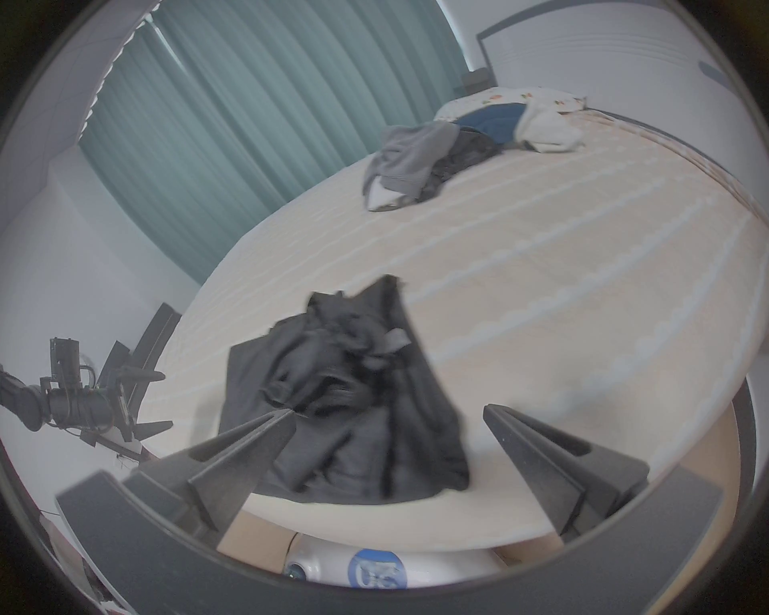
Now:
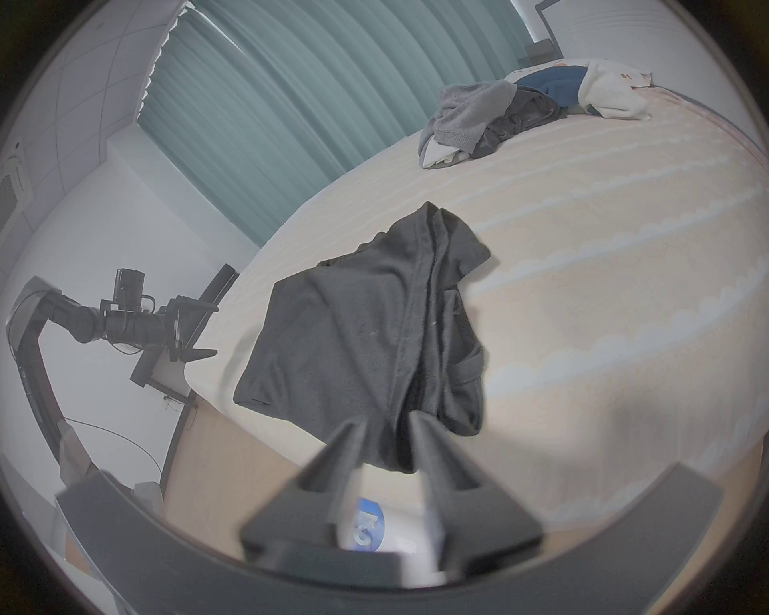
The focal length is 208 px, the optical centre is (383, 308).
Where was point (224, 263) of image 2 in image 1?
[161, 302]
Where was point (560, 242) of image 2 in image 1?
[510, 302]
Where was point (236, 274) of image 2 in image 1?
[175, 314]
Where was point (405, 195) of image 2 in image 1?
[354, 241]
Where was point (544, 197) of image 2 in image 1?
[491, 252]
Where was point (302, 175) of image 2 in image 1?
[240, 205]
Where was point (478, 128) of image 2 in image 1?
[422, 173]
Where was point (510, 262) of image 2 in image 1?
[467, 325]
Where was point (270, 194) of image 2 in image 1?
[207, 226]
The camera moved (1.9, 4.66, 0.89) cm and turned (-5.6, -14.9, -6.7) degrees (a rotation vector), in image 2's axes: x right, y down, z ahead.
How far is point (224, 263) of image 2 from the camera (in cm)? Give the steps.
In image 1: (161, 302)
Lens distortion: too large to triangulate
Estimated depth ≈ 204.7 cm
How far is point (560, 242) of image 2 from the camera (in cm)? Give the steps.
In image 1: (510, 302)
Lens distortion: too large to triangulate
Estimated depth ≈ 12.6 cm
